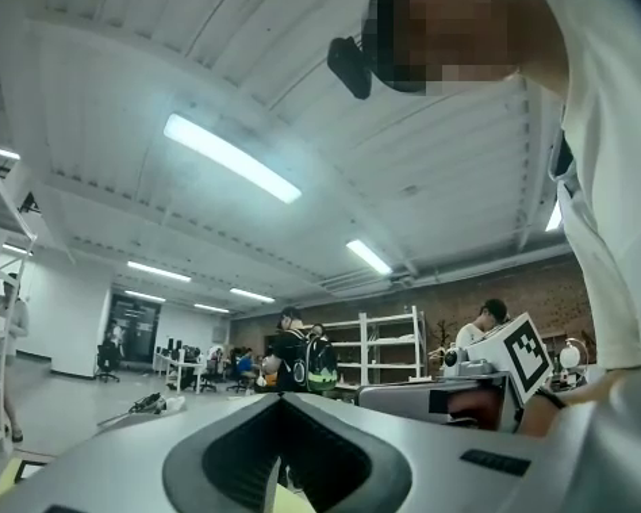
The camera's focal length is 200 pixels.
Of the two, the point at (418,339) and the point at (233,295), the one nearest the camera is the point at (418,339).
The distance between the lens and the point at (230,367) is 15 feet.
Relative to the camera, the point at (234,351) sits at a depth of 15 feet.
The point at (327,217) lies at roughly 9 feet from the camera.
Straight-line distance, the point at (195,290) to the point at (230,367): 8 feet.
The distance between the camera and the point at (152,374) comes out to 13 feet.
